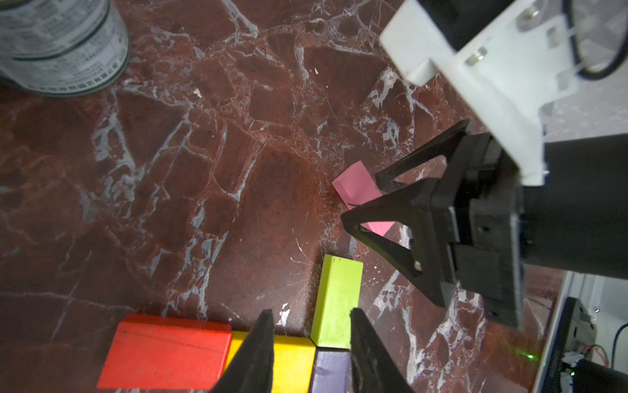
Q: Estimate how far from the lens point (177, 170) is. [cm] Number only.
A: 14.9
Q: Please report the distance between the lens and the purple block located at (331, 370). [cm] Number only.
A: 15.9
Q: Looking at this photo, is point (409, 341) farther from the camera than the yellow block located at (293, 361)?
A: yep
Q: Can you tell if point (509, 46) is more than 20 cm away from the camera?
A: nope
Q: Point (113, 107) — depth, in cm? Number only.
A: 13.9
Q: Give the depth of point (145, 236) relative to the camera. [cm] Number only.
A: 13.8
